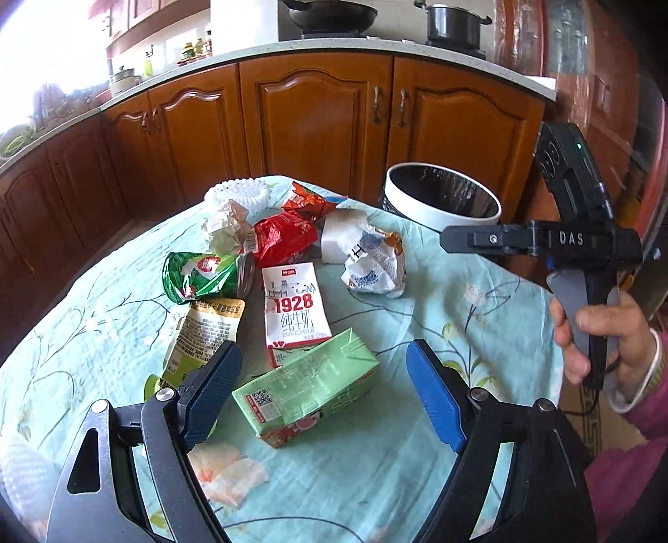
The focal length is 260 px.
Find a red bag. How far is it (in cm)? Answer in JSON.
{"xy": [279, 238], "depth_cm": 24.1}
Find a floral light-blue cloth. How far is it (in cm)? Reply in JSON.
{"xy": [367, 474], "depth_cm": 12.7}
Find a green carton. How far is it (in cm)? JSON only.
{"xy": [286, 400], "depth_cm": 13.0}
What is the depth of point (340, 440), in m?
0.146
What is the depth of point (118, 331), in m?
0.201
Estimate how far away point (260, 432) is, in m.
0.114
